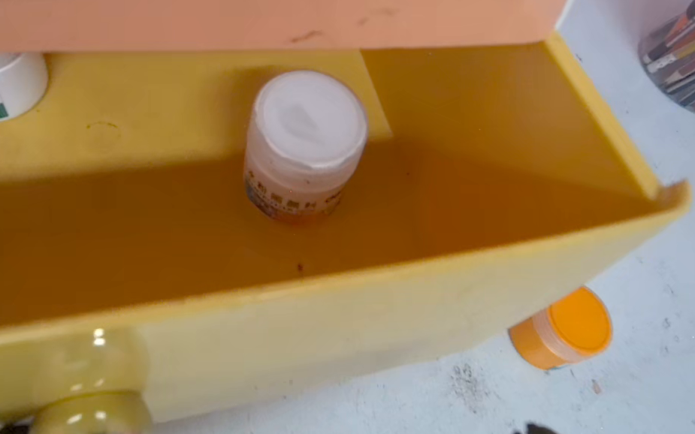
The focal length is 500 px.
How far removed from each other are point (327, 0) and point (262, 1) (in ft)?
0.035

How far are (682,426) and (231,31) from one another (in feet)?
1.009

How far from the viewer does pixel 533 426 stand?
101 millimetres

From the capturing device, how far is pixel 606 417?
11.08 inches

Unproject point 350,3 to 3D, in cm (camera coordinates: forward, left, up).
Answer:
(8.2, 0.0, 3.3)

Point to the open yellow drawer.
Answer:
(250, 345)

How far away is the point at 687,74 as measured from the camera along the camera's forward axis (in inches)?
15.53

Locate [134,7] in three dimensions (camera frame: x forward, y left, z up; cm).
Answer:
(7.1, 3.3, 3.0)

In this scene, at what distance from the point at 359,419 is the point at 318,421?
20 millimetres

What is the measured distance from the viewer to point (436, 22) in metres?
0.090

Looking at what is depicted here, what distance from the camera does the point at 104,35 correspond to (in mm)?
73

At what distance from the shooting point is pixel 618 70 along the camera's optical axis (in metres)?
0.407

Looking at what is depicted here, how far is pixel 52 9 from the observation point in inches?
2.62

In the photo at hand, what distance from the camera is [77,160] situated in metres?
0.192

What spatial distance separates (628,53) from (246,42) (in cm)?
41.9
